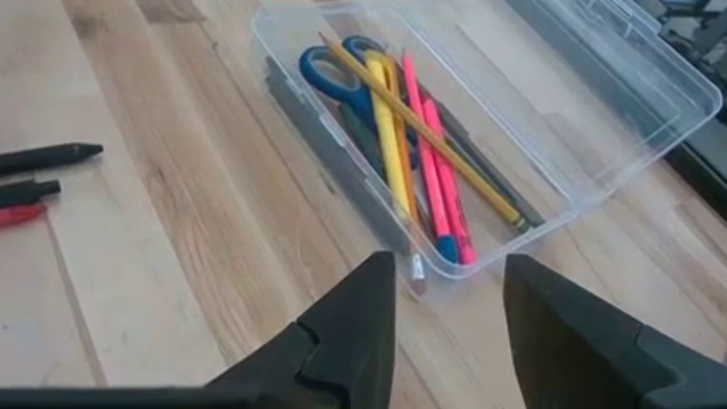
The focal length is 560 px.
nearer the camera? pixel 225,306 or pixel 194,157 Pixel 225,306.
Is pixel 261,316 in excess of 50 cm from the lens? No.
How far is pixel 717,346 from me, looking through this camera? 34.7 cm.
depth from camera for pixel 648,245 38.8 cm.
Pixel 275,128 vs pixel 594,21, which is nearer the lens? Pixel 275,128.
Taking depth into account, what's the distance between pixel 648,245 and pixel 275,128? 27.1 cm.
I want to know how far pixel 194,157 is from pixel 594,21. 29.9 cm.
